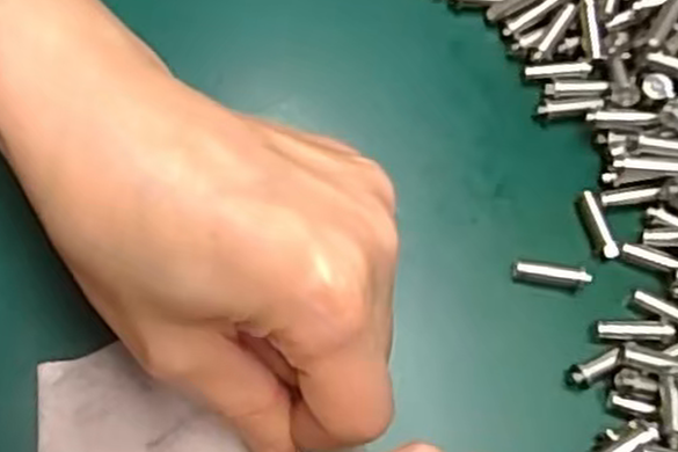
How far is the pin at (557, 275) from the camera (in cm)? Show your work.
Edge pixels: (511, 268), (592, 281)
Real size ≈ 2.4 cm
Size in pixels = √((592 − 511)² + (281 − 268)²) = 82 px
Focal length ≈ 860 px
Depth = focal length × real size / size in pixels = 860 × 2.4 / 82 = 25.2 cm
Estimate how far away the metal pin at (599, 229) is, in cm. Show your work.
Edge pixels: (583, 191), (611, 259)
Real size ≈ 2.2 cm
Size in pixels = √((611 − 583)² + (259 − 191)²) = 74 px
Depth = focal length × real size / size in pixels = 860 × 2.2 / 74 = 25.6 cm
